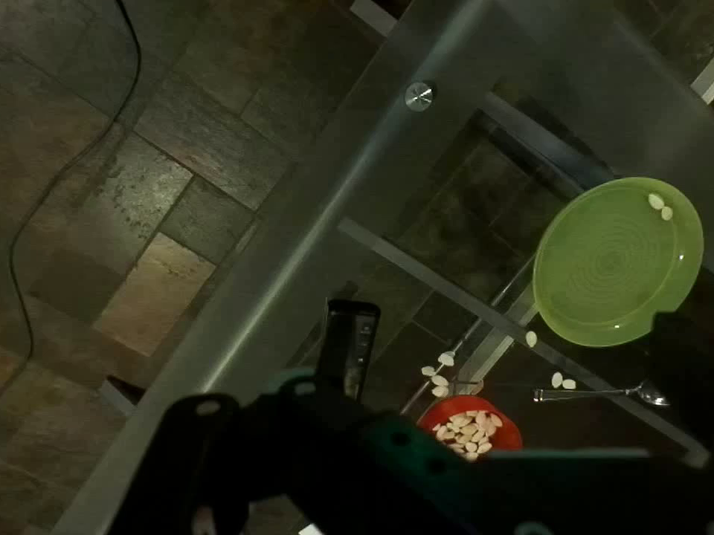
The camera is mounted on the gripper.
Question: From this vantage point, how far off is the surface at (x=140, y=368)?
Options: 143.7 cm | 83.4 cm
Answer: 143.7 cm

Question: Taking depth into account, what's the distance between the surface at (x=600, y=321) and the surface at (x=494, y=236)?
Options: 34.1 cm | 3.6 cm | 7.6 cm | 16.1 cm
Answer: 16.1 cm

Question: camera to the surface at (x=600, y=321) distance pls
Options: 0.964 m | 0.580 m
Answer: 0.580 m

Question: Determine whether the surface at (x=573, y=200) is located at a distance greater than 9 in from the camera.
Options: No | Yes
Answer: Yes

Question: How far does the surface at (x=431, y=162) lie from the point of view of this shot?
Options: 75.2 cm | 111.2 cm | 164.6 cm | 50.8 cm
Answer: 50.8 cm

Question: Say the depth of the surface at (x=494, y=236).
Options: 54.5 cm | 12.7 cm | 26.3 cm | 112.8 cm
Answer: 54.5 cm

